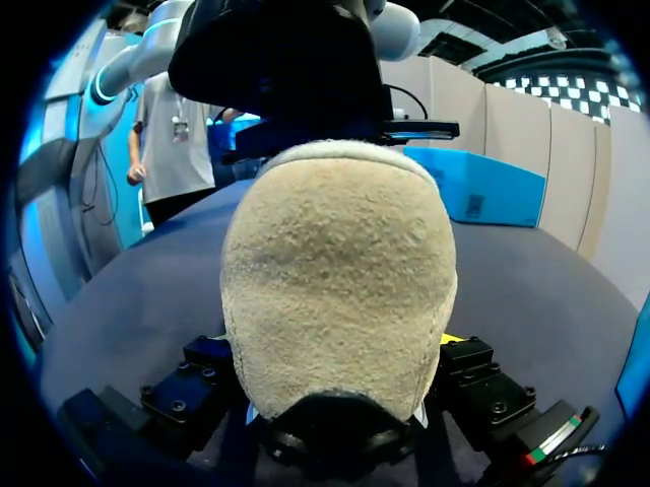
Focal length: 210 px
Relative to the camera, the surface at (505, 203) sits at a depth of 36 cm.
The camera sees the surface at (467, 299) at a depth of 18 cm.
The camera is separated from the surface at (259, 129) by 9 cm.
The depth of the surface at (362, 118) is 8 cm.
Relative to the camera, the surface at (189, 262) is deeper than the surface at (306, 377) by 18 cm.
